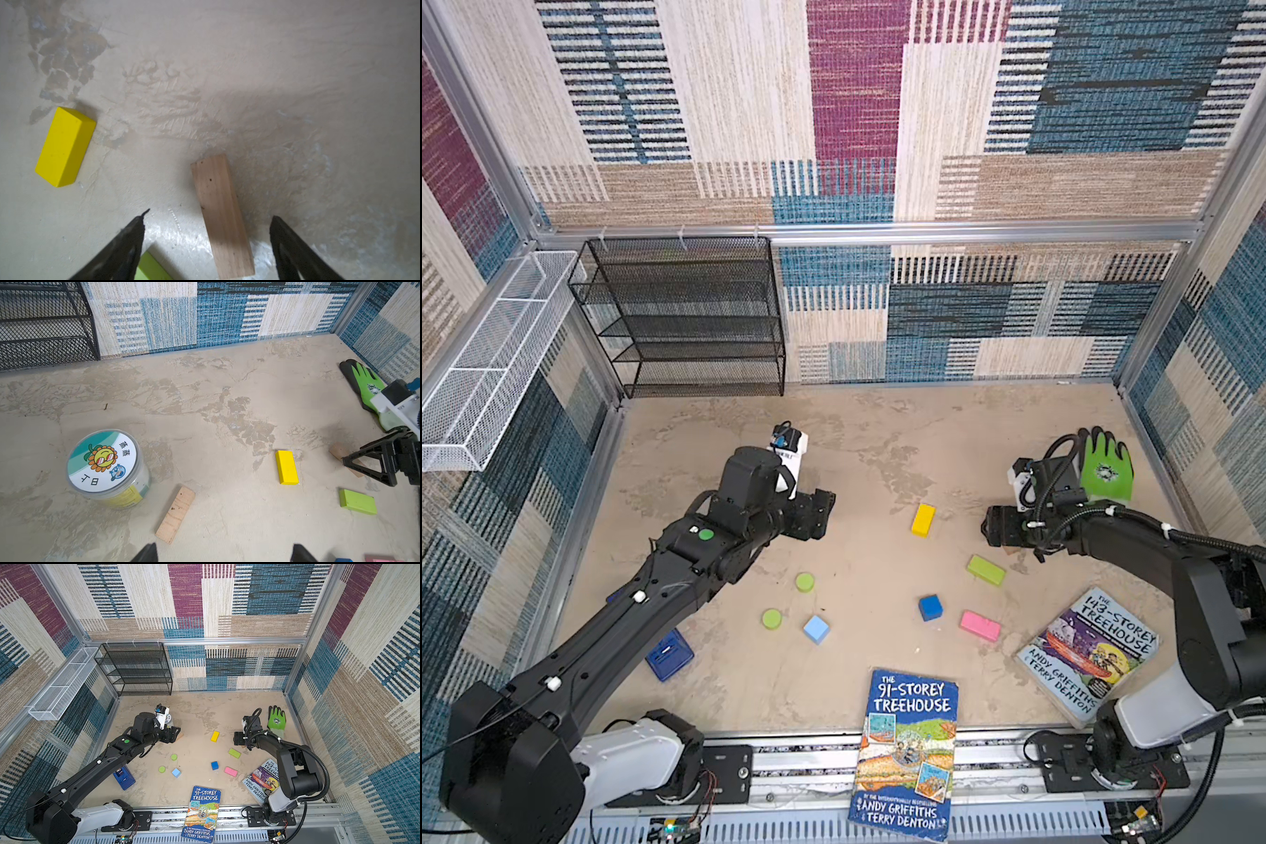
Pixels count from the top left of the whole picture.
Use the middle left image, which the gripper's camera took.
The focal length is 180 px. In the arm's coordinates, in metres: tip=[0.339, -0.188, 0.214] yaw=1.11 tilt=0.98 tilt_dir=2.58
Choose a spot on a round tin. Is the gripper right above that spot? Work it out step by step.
Round tin: pixel (107, 467)
Where the gripper would land: (202, 541)
Gap right in the image ≈ -0.122 m
Gap up in the image ≈ 0.072 m
Image right, in the arm's axes = (cos(yaw), sin(yaw)) = (cos(1.11), sin(1.11)) = (0.445, 0.896)
Image up, in the arm's axes = (-sin(yaw), cos(yaw)) = (-0.896, 0.445)
Move = gap right × image right + gap up × image up = -0.122 × (0.445, 0.896) + 0.072 × (-0.896, 0.445) = (-0.119, -0.077) m
New position = tip + move = (0.339, -0.188) + (-0.119, -0.077) = (0.220, -0.265) m
Distance to move = √((-0.119)² + (-0.077)²) = 0.142 m
Lined up (within 0.02 m)? 0.142 ≥ 0.02, so no
